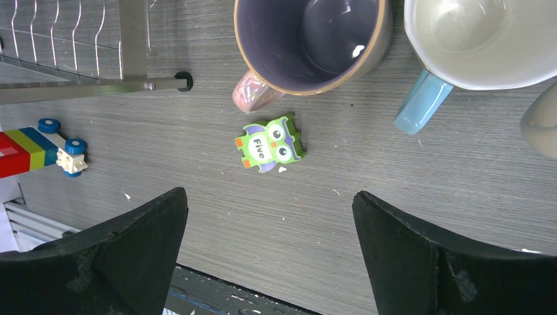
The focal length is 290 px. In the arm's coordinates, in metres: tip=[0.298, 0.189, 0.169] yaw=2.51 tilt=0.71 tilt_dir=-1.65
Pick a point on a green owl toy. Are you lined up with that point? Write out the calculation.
Green owl toy: pixel (270, 144)
Spot straight below the gripper: (335, 138)
Offset right in the picture ≈ -0.064 m
Offset up in the picture ≈ -0.008 m
Picture right, in the arm's axes = (cos(yaw), sin(yaw)) = (cos(2.51), sin(2.51)) = (-0.807, 0.590)
Picture up, in the arm's axes = (-sin(yaw), cos(yaw)) = (-0.590, -0.807)
Move = offset right × picture right + offset up × picture up = -0.064 × (-0.807, 0.590) + (-0.008) × (-0.590, -0.807) = (0.056, -0.031) m
Goal = tip + move = (0.298, 0.189) + (0.056, -0.031) = (0.354, 0.158) m
Distance to move = √(0.056² + (-0.031)²) = 0.064 m
Lined up (within 0.02 m)? 0.064 ≥ 0.02, so no
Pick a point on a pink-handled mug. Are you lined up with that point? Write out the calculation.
Pink-handled mug: pixel (309, 46)
Spot straight below the gripper: (335, 138)
Offset right in the picture ≈ -0.027 m
Offset up in the picture ≈ 0.087 m
Picture right, in the arm's axes = (cos(yaw), sin(yaw)) = (cos(2.51), sin(2.51)) = (-0.807, 0.590)
Picture up, in the arm's axes = (-sin(yaw), cos(yaw)) = (-0.590, -0.807)
Move = offset right × picture right + offset up × picture up = -0.027 × (-0.807, 0.590) + 0.087 × (-0.590, -0.807) = (-0.030, -0.086) m
Goal = tip + move = (0.298, 0.189) + (-0.030, -0.086) = (0.268, 0.103) m
Distance to move = √((-0.030)² + (-0.086)²) = 0.091 m
Lined up (within 0.02 m)? 0.091 ≥ 0.02, so no
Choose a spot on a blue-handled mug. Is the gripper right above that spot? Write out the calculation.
Blue-handled mug: pixel (473, 46)
Spot straight below the gripper: (335, 138)
Offset right in the picture ≈ 0.104 m
Offset up in the picture ≈ 0.083 m
Picture right, in the arm's axes = (cos(yaw), sin(yaw)) = (cos(2.51), sin(2.51)) = (-0.807, 0.590)
Picture up, in the arm's axes = (-sin(yaw), cos(yaw)) = (-0.590, -0.807)
Move = offset right × picture right + offset up × picture up = 0.104 × (-0.807, 0.590) + 0.083 × (-0.590, -0.807) = (-0.133, -0.006) m
Goal = tip + move = (0.298, 0.189) + (-0.133, -0.006) = (0.165, 0.183) m
Distance to move = √((-0.133)² + (-0.006)²) = 0.133 m
Lined up (within 0.02 m)? 0.133 ≥ 0.02, so no
